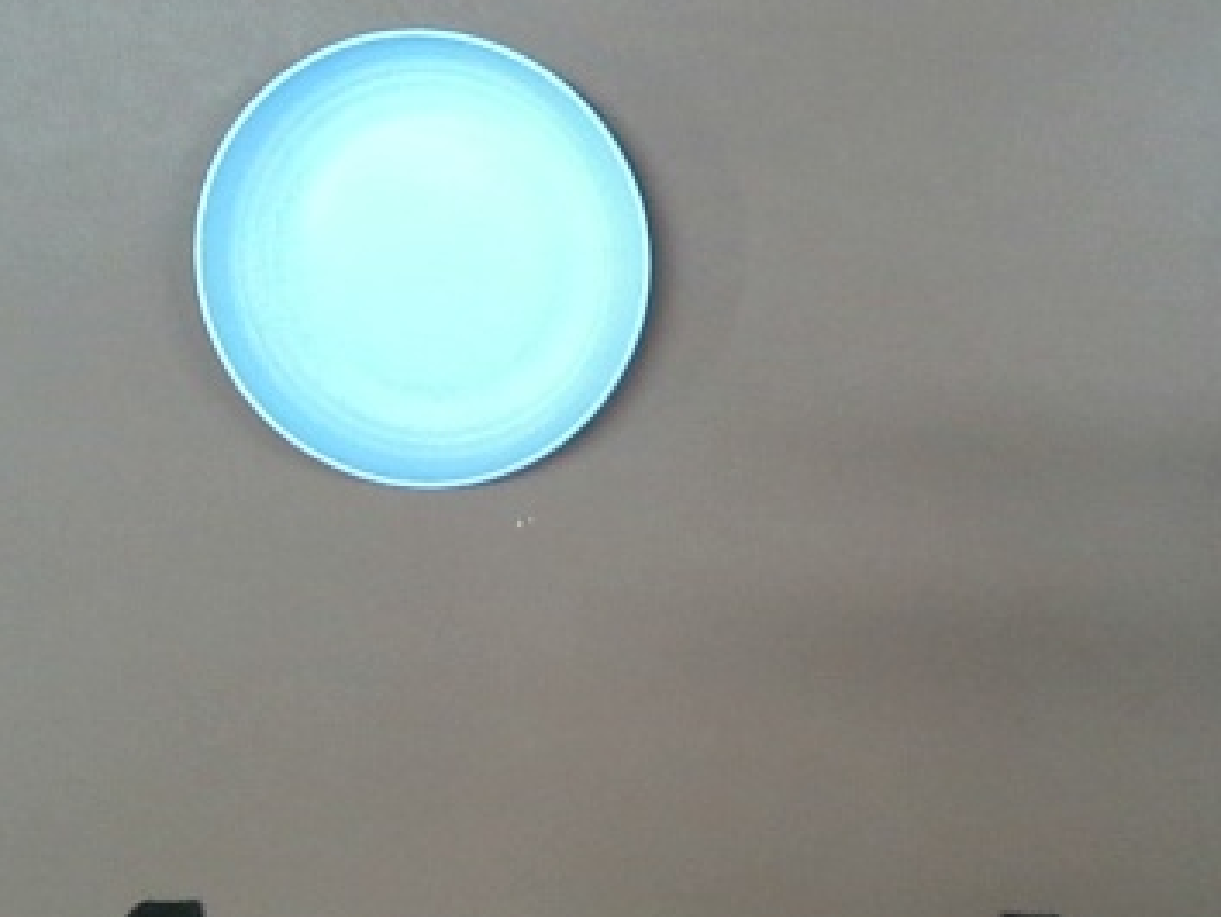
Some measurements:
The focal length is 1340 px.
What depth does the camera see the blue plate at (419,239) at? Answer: About 595 mm.
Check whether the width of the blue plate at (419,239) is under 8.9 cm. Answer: No.
